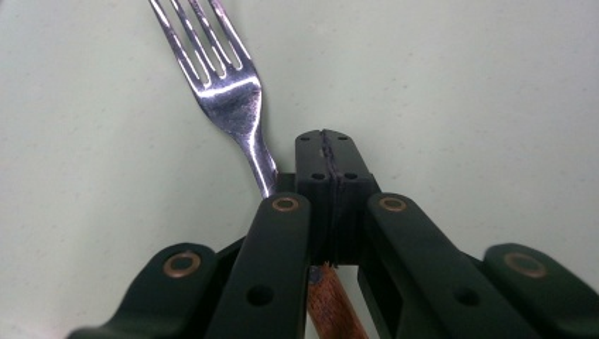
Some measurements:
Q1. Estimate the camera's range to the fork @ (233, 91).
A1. 11.2 cm

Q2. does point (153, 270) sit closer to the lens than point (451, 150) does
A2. Yes

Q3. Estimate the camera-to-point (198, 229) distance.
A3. 11.0 cm

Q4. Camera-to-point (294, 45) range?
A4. 11.3 cm

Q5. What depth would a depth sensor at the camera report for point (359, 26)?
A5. 11.3 cm

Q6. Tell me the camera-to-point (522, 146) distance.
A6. 10.9 cm

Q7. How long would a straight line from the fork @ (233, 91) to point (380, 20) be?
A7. 6.0 cm

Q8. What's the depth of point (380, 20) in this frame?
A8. 11.3 cm

